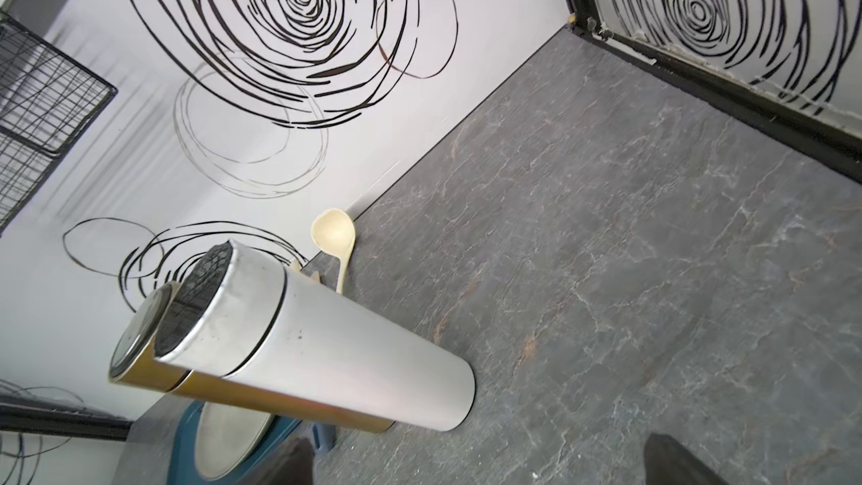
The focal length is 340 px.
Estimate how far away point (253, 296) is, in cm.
17.0
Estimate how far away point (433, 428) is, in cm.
30.6
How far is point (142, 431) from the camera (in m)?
0.692
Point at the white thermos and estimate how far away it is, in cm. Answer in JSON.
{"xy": [344, 361], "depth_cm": 20.8}
